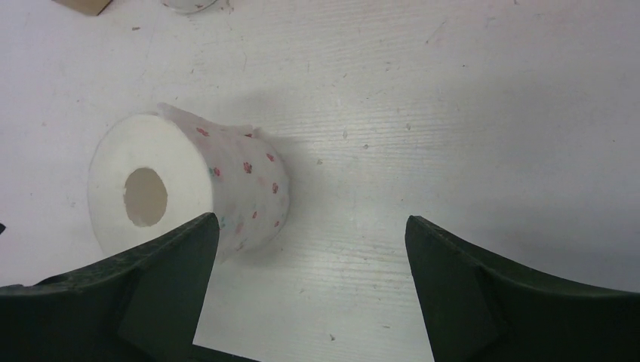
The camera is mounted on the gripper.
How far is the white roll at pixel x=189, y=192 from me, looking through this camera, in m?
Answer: About 0.200 m.
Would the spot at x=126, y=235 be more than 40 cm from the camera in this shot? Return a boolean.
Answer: False
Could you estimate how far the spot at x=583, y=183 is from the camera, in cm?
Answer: About 22.2 cm.
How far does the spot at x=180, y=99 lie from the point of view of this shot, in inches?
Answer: About 13.7 in.
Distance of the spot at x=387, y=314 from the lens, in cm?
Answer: About 26.9 cm.
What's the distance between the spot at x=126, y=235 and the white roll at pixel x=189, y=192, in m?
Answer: About 0.060 m.
